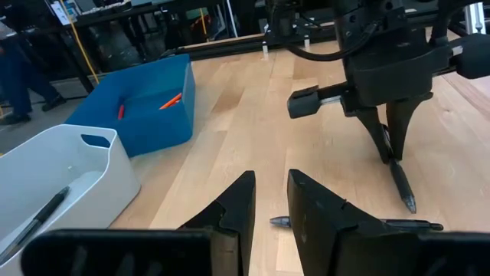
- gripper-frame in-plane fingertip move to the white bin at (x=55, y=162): left: 0.27 m, down: 0.09 m
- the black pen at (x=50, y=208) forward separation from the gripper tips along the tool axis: 0.16 m
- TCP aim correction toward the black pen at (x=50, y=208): left: 0.26 m, down: 0.13 m
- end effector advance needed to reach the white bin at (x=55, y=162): 0.21 m
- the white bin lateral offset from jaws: left: 0.27 m
